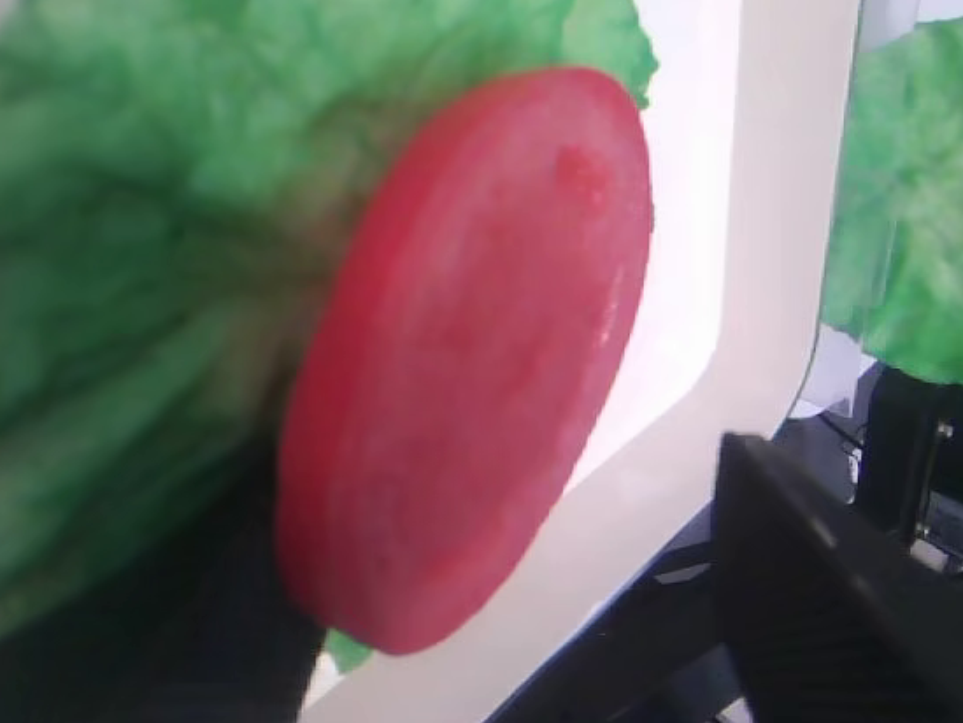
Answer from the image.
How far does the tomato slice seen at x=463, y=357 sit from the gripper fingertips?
2.5 cm
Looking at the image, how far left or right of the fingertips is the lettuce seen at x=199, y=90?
left: 3.6 cm
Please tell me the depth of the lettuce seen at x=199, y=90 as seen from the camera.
9.3 cm
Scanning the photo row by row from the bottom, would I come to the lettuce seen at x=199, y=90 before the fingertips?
no
